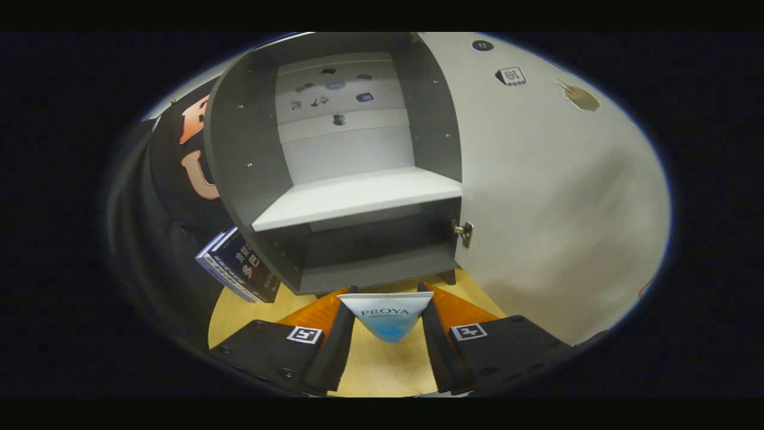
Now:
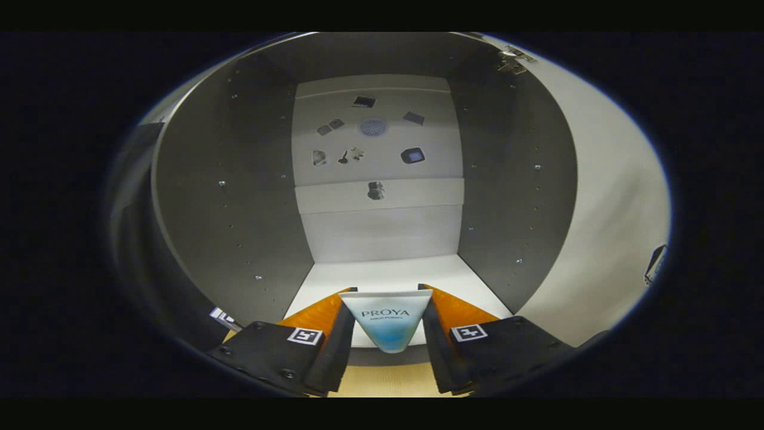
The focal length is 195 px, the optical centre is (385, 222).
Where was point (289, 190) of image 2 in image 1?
[274, 127]
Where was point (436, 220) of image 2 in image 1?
[389, 138]
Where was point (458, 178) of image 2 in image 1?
[401, 108]
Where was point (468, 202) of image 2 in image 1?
[410, 119]
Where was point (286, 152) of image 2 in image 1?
[272, 103]
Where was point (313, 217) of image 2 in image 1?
[293, 146]
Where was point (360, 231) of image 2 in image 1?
[331, 152]
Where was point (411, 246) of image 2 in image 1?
[373, 160]
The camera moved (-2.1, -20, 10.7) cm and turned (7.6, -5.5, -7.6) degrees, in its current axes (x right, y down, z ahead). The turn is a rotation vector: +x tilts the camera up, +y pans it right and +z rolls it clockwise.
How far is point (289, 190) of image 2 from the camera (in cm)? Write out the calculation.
Same point in image 1: (274, 127)
Lens distortion: too large to triangulate
Depth ≈ 37.3 cm
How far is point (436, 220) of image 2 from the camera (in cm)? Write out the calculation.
Same point in image 1: (389, 138)
Lens distortion: too large to triangulate
Depth ≈ 45.1 cm
